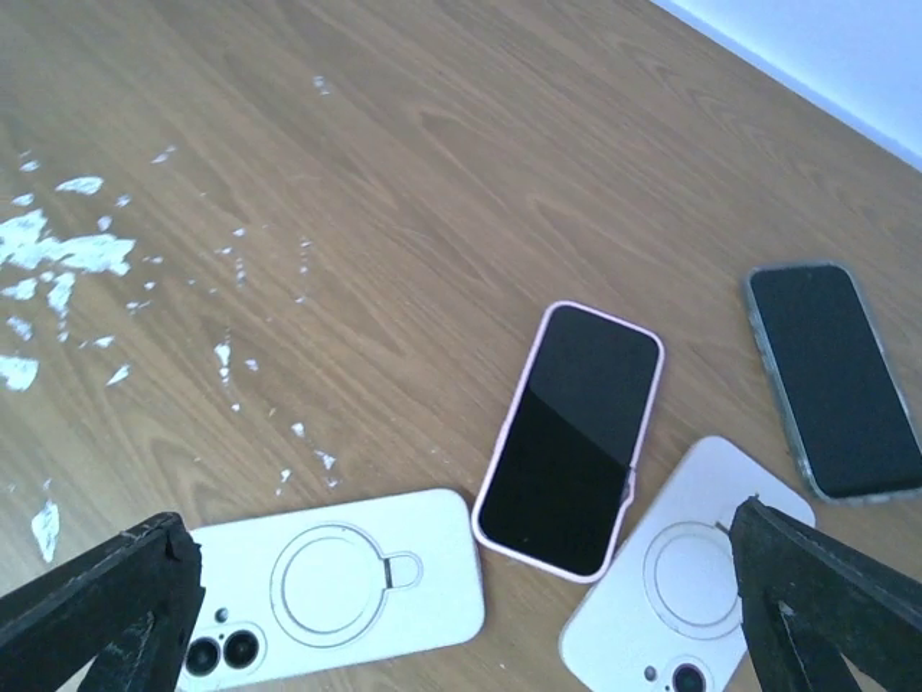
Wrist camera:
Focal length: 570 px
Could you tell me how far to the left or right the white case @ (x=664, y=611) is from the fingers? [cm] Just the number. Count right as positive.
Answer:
+10.1
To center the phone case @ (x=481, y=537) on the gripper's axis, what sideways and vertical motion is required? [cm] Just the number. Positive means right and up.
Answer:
[+0.9, -14.4]
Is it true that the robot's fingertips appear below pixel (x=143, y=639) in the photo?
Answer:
no
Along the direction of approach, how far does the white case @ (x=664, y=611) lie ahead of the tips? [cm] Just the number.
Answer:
12.3
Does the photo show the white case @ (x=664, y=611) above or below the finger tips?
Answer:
below
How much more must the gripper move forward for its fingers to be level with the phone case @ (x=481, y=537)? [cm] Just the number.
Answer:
14.6
